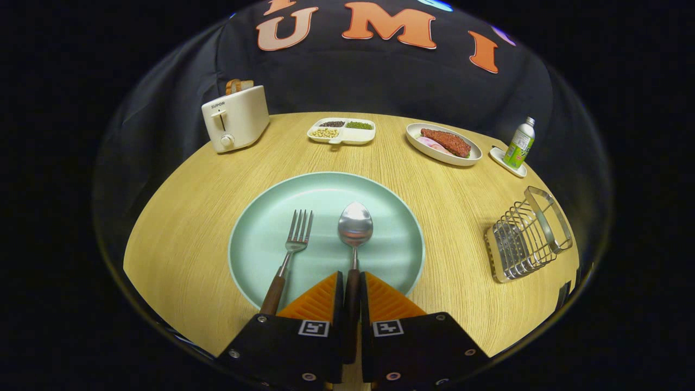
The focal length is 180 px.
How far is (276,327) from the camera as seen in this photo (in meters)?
0.06

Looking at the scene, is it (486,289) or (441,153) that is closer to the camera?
(486,289)

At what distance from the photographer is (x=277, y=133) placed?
1.404 ft

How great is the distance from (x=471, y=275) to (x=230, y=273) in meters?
0.28

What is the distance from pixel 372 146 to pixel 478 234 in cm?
29.1

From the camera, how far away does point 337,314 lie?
82 millimetres

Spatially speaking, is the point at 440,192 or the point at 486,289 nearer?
the point at 486,289

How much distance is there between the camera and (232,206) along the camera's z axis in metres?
0.22

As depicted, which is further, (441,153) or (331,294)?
(441,153)

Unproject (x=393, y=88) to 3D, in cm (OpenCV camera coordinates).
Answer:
(16.3, -51.1, 54.3)

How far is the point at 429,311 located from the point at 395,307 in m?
0.09

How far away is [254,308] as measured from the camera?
0.13 meters

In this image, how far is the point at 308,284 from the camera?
0.15 metres

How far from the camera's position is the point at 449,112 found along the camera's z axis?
0.58m

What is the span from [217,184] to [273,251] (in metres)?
0.21

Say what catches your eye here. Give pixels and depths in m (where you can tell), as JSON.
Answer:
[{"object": "wooden table", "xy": [178, 218]}, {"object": "spoon", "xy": [355, 230], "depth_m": 0.181}, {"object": "pale green plate", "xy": [261, 244], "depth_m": 0.176}]

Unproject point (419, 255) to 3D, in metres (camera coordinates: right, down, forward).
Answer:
(0.065, 0.058, 0.156)

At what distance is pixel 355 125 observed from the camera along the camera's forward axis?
1.393 feet
